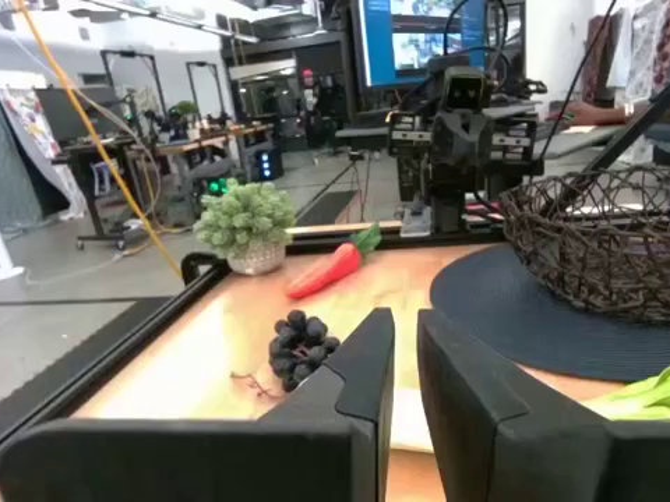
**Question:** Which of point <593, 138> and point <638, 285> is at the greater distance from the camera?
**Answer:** point <593, 138>

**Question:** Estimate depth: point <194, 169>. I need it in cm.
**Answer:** roughly 515 centimeters

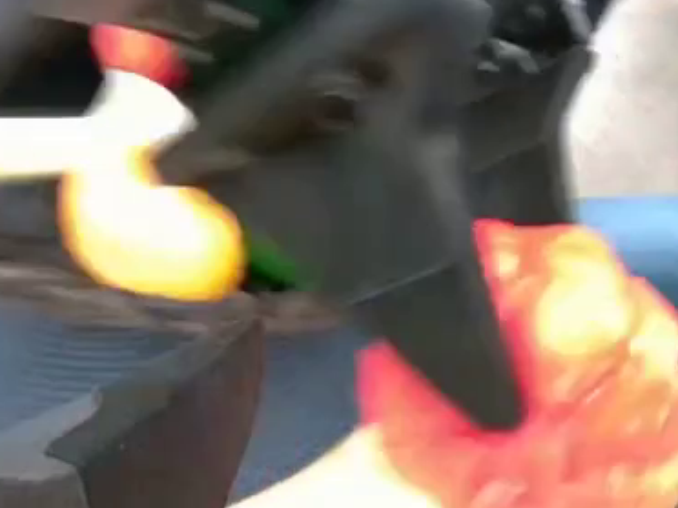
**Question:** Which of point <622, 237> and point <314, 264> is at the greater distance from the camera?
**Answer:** point <622, 237>

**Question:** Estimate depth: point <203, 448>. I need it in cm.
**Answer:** roughly 9 centimeters

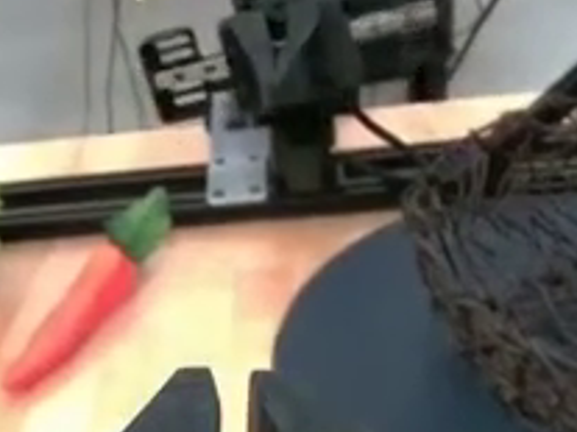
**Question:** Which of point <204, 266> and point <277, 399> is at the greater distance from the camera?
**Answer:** point <204, 266>

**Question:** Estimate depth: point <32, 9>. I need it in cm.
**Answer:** roughly 376 centimeters

